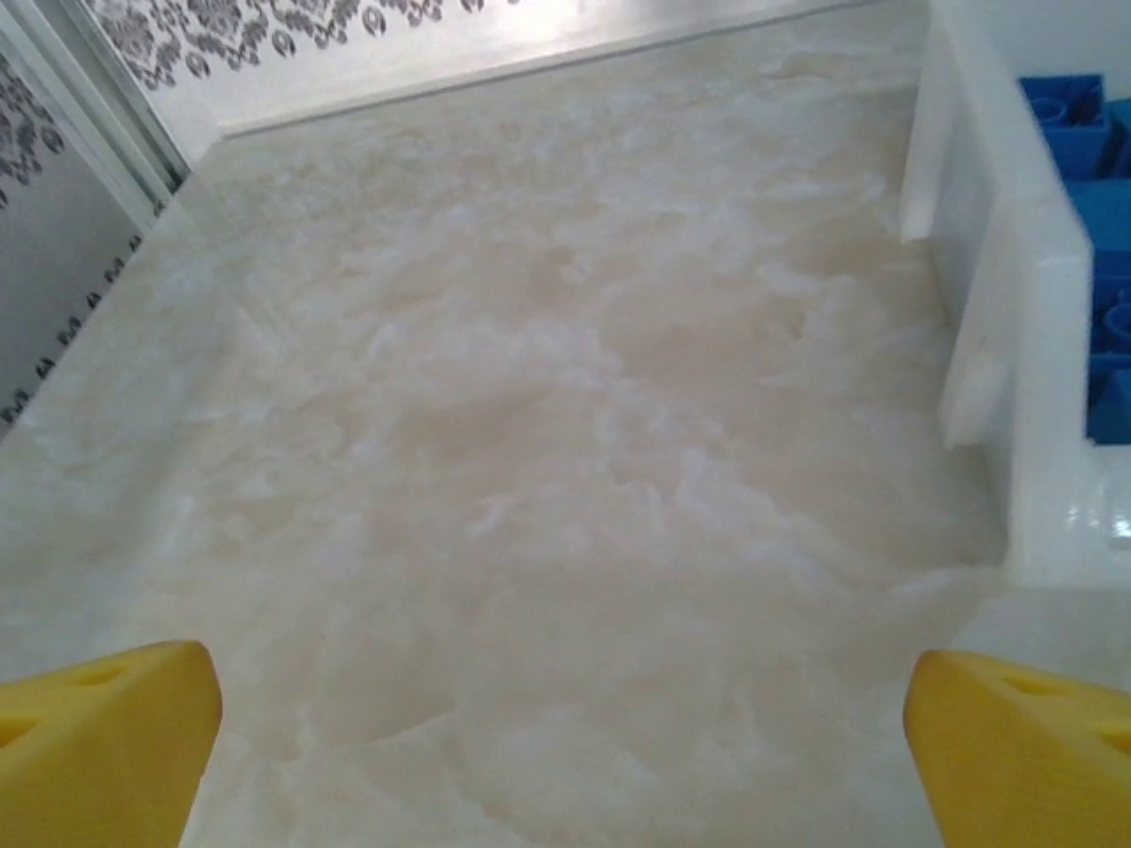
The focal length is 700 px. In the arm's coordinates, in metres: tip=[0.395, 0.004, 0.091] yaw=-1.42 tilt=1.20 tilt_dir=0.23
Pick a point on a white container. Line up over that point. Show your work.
White container: at (1018, 230)
Going straight down, the gripper lands at: (626, 824)
Gap right in the picture ≈ 0.089 m
Gap up in the picture ≈ 0.081 m
Picture right, in the arm's axes = (cos(yaw), sin(yaw)) = (cos(-1.42), sin(-1.42)) = (0.150, -0.989)
Picture up, in the arm's axes = (-sin(yaw), cos(yaw)) = (0.989, 0.150)
Move = gap right * picture right + gap up * picture up = 0.089 * (0.150, -0.989) + 0.081 * (0.989, 0.150) = (0.093, -0.076) m
New position = tip + move = (0.395, 0.004) + (0.093, -0.076) = (0.488, -0.072) m
Length of the move = sqrt(0.093^2 + (-0.076)^2) = 0.120 m
Already lined up (within 0.02 m)? 0.120 >= 0.02, so no
